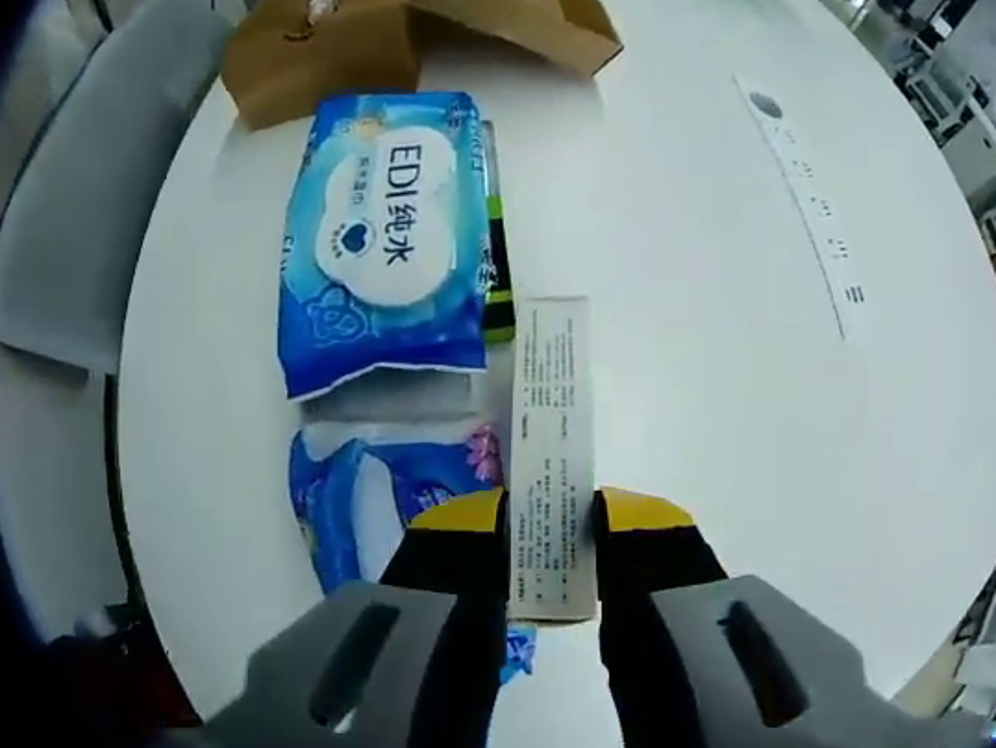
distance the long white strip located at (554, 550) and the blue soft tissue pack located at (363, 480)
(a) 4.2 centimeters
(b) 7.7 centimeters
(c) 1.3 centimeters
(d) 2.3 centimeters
b
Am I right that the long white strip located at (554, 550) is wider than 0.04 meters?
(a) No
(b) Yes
a
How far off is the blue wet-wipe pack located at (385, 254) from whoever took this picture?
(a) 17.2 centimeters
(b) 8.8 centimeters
a
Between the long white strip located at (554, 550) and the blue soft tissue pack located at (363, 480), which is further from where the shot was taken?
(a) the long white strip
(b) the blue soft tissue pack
b
